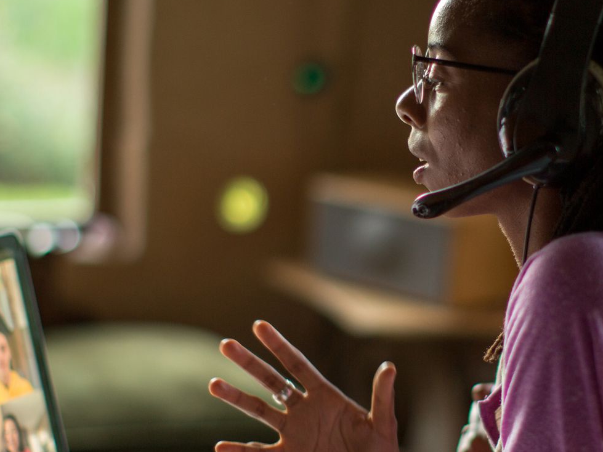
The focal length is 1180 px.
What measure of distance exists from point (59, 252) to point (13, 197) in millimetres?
251

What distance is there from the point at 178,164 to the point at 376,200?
63 cm

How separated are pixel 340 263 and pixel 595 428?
6.66 feet

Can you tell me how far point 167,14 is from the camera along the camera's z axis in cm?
304

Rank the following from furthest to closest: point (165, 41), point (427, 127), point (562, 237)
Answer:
point (165, 41), point (427, 127), point (562, 237)

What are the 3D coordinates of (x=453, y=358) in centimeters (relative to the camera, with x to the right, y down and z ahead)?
(36, 32, 278)

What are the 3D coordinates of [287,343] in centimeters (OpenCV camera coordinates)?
(-1, 10, 104)

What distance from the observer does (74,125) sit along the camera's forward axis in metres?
3.14

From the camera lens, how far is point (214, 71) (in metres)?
3.12

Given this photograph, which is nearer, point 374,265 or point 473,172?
point 473,172

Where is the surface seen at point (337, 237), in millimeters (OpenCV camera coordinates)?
(87, 28, 2865)

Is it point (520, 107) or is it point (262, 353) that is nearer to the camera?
point (520, 107)

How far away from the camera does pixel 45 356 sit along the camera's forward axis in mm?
1187

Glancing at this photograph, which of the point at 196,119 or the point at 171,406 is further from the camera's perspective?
the point at 196,119

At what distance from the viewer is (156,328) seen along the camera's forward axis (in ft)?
9.86

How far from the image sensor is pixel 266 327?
3.38ft

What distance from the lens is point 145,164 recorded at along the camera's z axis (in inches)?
121

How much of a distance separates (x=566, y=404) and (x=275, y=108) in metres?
2.43

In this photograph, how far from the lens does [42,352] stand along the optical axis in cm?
119

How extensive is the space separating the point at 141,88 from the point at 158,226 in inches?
14.3

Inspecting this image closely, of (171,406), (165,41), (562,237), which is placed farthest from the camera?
(165,41)

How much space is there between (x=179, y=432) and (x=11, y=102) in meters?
1.11

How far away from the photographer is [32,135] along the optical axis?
10.1 ft
